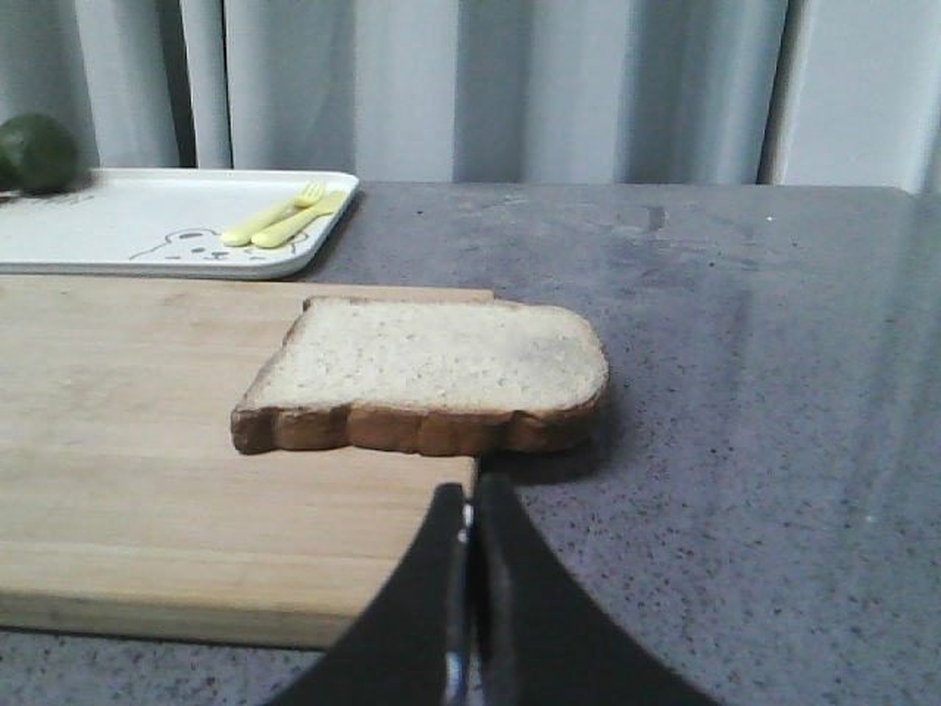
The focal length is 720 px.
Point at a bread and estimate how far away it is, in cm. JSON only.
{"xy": [433, 378], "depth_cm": 27.5}
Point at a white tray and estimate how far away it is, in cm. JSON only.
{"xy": [144, 221], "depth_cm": 57.0}
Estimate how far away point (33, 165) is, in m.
0.624
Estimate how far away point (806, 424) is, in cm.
30.7
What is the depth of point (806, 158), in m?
0.686
